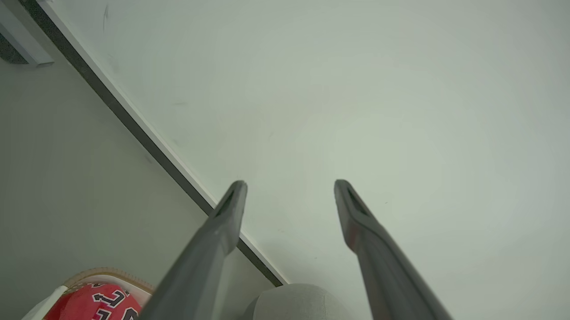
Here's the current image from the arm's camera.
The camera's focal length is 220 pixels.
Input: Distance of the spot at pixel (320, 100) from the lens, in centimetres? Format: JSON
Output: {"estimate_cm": 57.6}
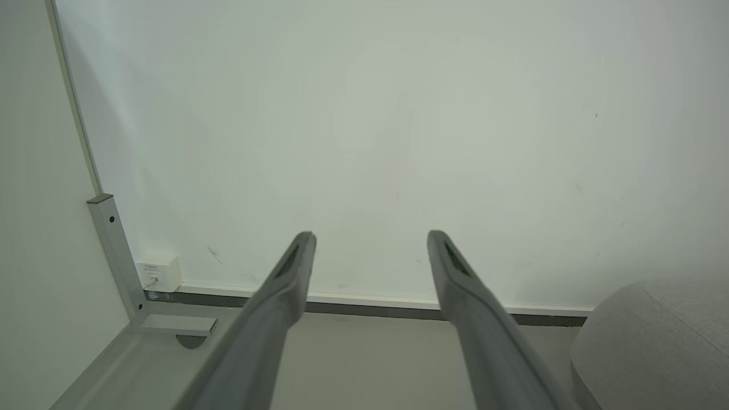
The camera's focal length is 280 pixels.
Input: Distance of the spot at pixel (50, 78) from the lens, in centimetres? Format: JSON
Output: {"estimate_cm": 41.2}
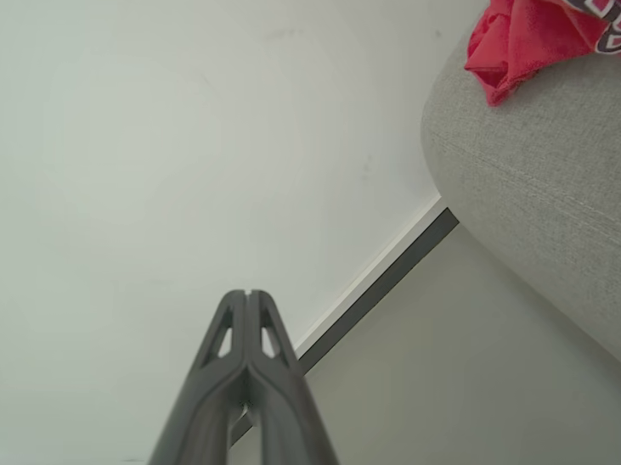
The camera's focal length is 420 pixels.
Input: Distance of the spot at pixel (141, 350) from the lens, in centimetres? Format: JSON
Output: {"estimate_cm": 72.3}
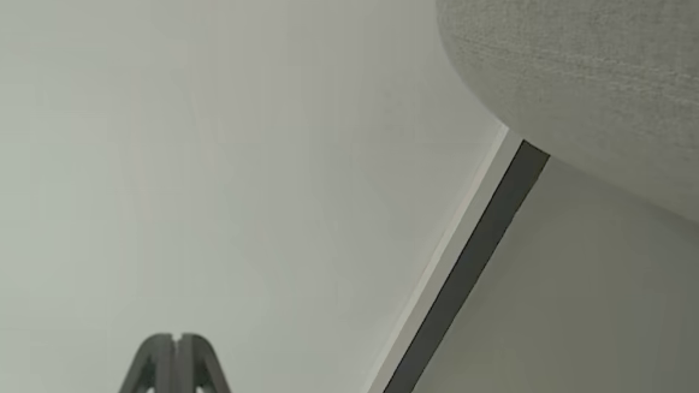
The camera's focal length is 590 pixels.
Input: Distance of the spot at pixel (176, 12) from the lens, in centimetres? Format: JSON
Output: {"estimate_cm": 41.5}
